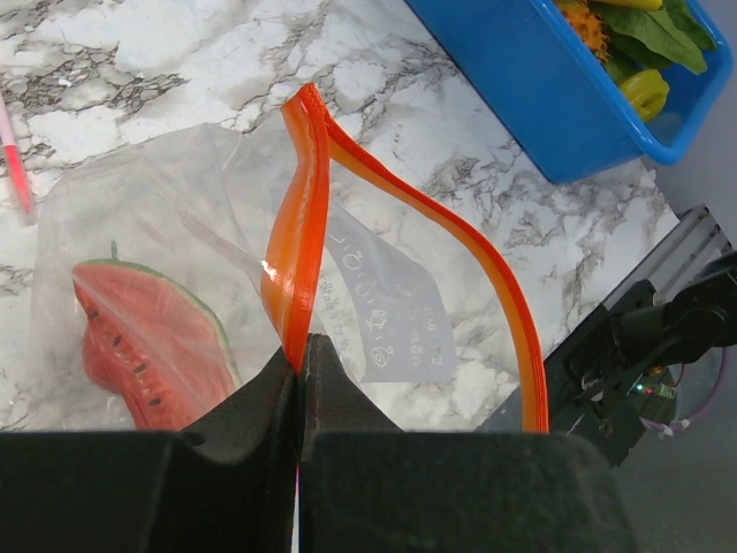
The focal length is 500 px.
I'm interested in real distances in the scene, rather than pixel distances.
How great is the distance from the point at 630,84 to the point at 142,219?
0.54 meters

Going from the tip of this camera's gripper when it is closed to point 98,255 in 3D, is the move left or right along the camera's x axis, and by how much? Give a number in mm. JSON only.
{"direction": "left", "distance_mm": 162}

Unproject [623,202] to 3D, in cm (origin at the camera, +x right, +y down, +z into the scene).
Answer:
(32.5, -9.5, 66.5)

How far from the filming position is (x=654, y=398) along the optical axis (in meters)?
0.56

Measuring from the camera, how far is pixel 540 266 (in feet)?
1.78

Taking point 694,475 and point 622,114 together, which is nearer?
point 622,114

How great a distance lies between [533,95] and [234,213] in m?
0.34

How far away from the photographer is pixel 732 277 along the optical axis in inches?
17.47

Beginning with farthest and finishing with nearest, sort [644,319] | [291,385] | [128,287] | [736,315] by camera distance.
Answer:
[644,319]
[736,315]
[128,287]
[291,385]

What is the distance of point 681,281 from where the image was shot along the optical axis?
0.67 m

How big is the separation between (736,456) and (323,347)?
68.2 centimetres

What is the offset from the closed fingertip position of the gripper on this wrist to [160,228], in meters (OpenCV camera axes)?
(-0.129, -0.054, 0.197)

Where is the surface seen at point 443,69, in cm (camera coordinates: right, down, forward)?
(8.3, -23.0, 56.4)

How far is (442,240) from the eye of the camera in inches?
19.06

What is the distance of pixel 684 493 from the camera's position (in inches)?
21.44

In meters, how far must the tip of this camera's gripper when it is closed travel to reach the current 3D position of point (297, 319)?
0.04

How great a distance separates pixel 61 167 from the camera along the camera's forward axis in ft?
1.07

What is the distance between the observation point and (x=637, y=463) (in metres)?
0.52

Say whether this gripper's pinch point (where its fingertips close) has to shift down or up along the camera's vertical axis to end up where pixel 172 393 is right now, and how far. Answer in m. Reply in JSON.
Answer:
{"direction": "down", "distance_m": 0.041}

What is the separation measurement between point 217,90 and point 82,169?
0.433 ft

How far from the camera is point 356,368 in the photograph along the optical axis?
1.296 ft

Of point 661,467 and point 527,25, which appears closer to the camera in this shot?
point 527,25

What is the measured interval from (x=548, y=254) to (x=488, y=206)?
89 mm

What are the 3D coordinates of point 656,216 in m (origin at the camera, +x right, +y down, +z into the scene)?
(0.383, -0.081, 0.695)

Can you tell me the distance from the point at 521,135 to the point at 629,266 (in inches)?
8.33

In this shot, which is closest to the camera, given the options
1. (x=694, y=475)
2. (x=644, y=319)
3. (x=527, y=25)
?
(x=527, y=25)
